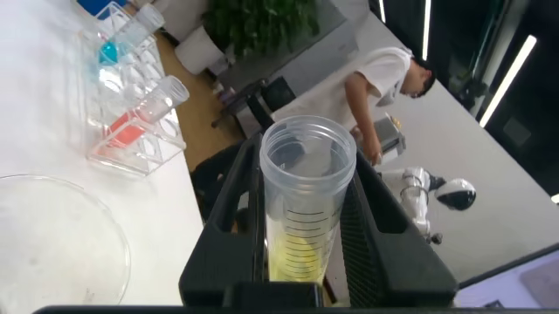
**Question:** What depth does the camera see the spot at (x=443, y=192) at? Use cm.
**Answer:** 170.9cm.

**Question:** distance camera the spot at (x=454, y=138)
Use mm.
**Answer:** 2925mm.

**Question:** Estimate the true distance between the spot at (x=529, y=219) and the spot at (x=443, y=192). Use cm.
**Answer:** 144.1cm.

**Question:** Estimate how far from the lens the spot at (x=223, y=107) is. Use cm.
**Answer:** 334.7cm.

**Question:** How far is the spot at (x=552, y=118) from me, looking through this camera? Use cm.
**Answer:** 379.9cm.

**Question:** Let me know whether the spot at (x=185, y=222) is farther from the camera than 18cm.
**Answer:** Yes.

